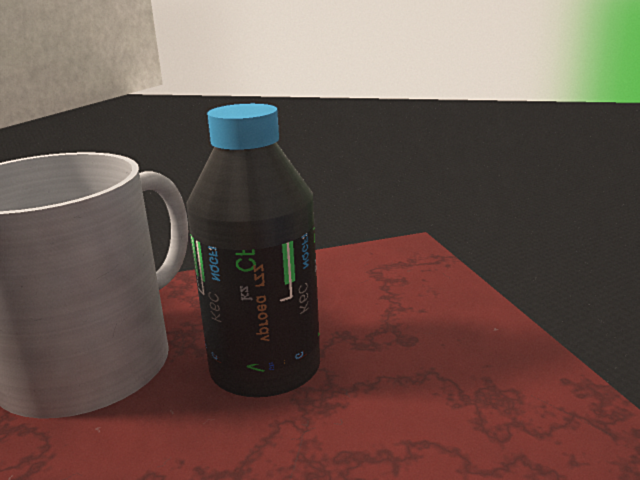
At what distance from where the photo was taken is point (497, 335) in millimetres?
326

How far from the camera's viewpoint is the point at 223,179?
25.2 cm

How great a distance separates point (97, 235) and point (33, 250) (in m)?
0.03

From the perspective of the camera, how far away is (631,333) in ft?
5.11

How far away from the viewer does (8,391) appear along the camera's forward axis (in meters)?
0.28

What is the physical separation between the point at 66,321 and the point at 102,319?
15mm

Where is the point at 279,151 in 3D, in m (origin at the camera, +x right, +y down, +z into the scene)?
(-0.018, -0.039, 0.263)

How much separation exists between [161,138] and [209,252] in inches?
140.30

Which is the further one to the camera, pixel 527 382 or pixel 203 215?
pixel 527 382

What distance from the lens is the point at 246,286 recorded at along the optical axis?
26.1cm

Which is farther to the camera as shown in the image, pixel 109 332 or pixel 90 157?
pixel 90 157

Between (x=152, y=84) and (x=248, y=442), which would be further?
(x=152, y=84)

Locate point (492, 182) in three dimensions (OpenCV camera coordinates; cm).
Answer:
(77.4, -25.8, 268.1)

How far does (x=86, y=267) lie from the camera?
10.10 inches

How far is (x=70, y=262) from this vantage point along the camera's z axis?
25.2cm

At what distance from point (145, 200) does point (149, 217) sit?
219 mm

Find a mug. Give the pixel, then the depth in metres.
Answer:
(81, 282), 0.257 metres

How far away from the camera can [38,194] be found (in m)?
0.32
